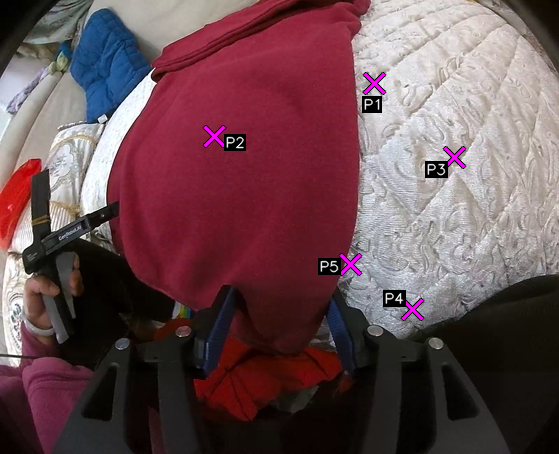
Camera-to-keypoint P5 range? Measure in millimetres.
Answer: about 101 mm
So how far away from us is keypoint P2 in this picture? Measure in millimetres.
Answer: about 132 mm
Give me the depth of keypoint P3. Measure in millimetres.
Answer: about 71 mm
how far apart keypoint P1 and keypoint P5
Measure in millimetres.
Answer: about 106 mm
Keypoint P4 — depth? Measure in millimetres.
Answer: about 90 mm
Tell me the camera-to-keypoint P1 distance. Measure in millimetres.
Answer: about 94 mm
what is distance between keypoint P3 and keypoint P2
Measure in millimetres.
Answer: about 143 mm
